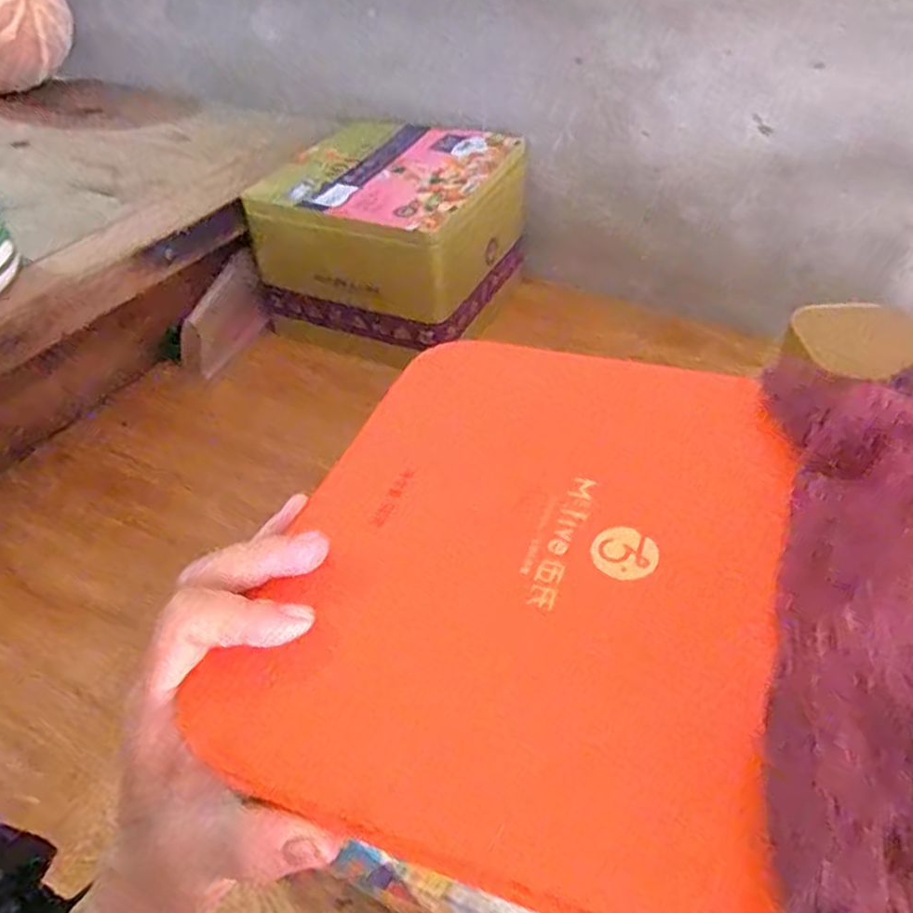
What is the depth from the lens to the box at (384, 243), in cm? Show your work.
Edges: (243, 213), (524, 213)
True span parallel to the image plane ≈ 26.9 cm
Span in pixels = 524 - 243 = 281 px
Focal length ≈ 720 px
Distance = focal length * true span / span in pixels = 720 * 26.9 / 281 = 68.9 cm
